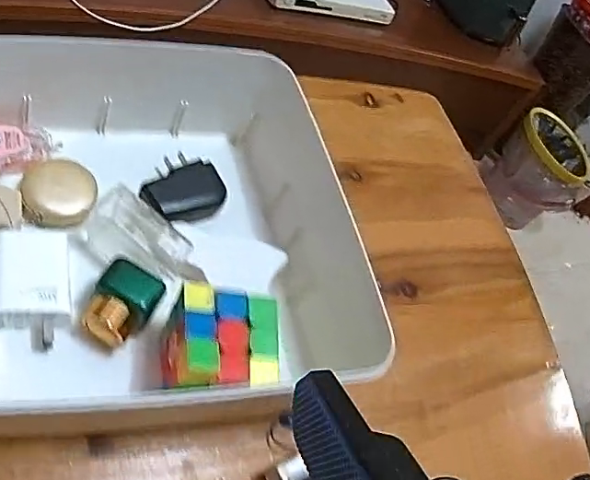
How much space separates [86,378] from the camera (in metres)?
0.302

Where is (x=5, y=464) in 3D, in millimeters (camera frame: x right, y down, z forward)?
(-149, 124, 258)

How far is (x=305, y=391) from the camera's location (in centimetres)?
11.7

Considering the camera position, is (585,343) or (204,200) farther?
(585,343)

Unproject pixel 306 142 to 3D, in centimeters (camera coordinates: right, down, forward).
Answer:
(0.9, -6.5, 37.9)

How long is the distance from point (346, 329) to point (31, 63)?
0.262 m

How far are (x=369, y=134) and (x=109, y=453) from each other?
0.374m

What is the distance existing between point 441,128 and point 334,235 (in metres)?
0.306

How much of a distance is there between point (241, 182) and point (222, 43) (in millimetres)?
752

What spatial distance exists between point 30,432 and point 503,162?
5.149 ft

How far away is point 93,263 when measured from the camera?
0.344 m

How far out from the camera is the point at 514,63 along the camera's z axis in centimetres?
151.3

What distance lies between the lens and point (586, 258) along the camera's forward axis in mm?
1792

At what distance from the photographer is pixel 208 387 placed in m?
0.283

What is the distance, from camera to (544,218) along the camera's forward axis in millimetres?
1790

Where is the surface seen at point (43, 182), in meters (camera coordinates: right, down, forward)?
(-0.161, -0.038, 0.338)

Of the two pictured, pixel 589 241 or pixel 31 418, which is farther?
pixel 589 241

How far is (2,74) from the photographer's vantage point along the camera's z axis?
0.326 m

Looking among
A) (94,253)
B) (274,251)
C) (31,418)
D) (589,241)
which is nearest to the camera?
(31,418)

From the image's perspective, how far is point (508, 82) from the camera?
1.482 meters

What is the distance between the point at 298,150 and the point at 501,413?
0.263 meters

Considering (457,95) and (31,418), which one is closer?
(31,418)

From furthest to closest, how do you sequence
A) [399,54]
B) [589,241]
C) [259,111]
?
[589,241] > [399,54] > [259,111]
